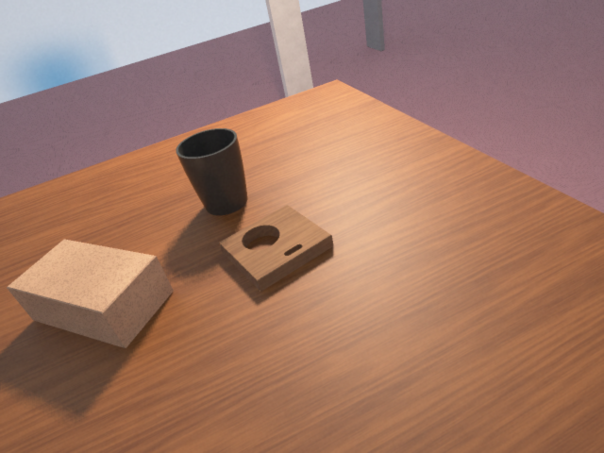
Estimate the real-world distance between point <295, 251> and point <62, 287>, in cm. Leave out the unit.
17.8

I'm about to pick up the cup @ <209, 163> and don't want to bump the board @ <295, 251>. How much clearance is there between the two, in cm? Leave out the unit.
4.5

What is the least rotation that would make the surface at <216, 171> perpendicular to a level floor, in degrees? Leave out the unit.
4

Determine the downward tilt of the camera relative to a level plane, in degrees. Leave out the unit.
37

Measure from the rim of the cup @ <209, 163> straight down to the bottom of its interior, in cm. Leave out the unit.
6.8

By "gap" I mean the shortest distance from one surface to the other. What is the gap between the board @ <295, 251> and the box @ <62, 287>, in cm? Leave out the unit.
5.3

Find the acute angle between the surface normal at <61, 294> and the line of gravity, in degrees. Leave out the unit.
0

